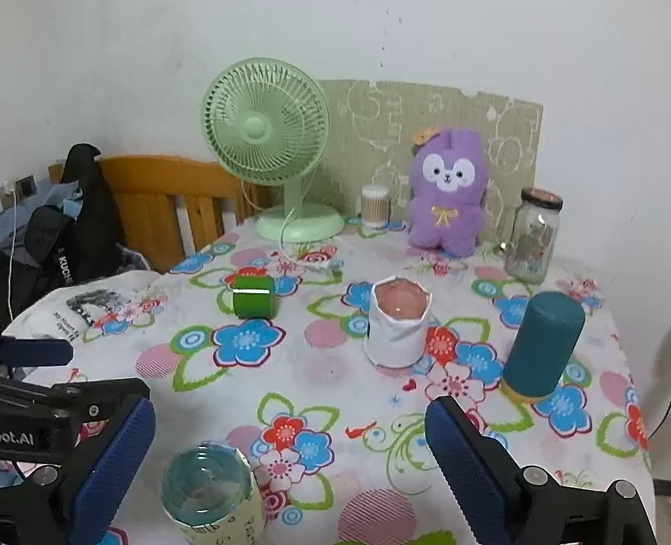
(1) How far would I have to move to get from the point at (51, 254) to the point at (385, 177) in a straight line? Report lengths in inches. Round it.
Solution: Roughly 35 inches
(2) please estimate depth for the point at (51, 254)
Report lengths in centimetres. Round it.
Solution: Roughly 78 centimetres
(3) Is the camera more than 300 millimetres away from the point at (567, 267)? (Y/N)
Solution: Y
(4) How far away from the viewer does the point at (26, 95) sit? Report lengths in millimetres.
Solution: Roughly 900 millimetres
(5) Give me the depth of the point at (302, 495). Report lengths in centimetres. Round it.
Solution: Roughly 24 centimetres
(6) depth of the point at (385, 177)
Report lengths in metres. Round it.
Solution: Roughly 0.70 metres
